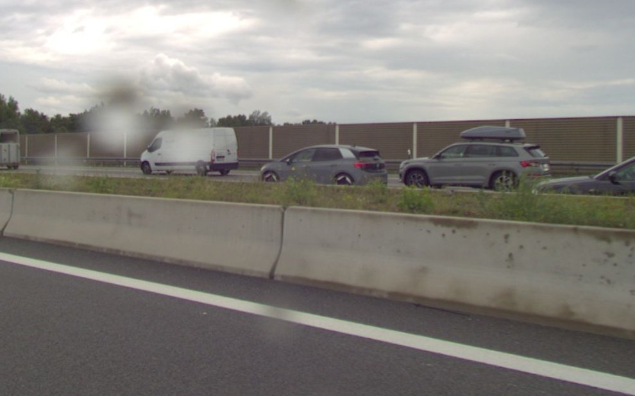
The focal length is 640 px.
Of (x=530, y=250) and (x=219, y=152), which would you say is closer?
(x=530, y=250)

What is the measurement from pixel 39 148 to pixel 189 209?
5499 centimetres

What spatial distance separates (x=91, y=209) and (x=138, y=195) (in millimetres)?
1253

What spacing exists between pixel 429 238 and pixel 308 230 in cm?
141

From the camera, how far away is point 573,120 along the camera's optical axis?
32.7 meters

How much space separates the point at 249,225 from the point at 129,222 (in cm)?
220

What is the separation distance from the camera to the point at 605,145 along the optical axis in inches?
1263

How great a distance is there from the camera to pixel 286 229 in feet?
24.0

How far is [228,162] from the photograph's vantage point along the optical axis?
3160 cm

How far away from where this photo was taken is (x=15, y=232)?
10.4 metres

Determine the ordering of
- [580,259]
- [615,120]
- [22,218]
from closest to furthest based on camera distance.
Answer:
[580,259]
[22,218]
[615,120]

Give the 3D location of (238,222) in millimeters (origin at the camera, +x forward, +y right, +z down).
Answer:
(7756, -963, 287)

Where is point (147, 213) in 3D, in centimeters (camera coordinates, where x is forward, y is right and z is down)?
(868, -234, 22)

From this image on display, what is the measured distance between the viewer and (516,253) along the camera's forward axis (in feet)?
19.4

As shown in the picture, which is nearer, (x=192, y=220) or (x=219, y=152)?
(x=192, y=220)

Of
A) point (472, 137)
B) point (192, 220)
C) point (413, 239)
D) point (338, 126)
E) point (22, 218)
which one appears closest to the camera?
point (413, 239)

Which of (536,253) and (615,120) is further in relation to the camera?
(615,120)

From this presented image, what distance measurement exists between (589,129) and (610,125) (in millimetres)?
913

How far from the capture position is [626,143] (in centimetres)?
3168

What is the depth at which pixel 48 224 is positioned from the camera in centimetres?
994

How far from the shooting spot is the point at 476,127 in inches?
1382

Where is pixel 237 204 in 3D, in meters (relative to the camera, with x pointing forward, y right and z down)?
(7.94, -1.01, 0.08)

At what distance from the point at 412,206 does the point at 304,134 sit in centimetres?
3250
